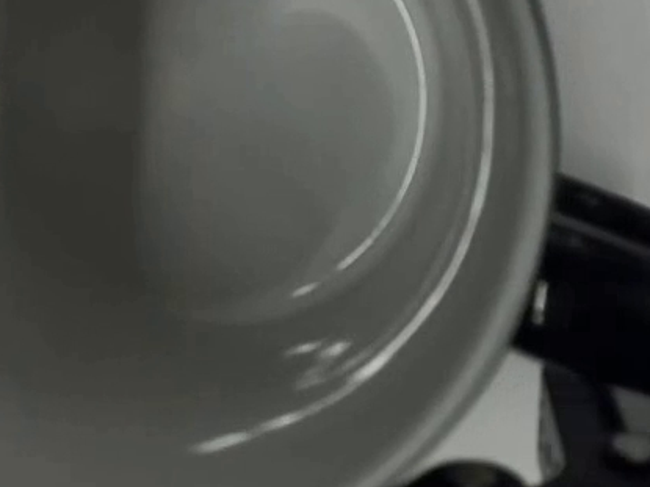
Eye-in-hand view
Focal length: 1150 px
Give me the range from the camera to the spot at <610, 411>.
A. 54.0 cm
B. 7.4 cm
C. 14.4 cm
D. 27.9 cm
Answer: C
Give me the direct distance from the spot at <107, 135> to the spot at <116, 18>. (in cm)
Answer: 1.9 cm.
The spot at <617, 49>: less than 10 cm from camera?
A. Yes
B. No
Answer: B
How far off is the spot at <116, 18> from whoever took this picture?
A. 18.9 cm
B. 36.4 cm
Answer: A
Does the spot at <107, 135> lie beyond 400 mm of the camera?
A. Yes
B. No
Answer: B
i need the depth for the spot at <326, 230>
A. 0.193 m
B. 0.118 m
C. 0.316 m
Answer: A
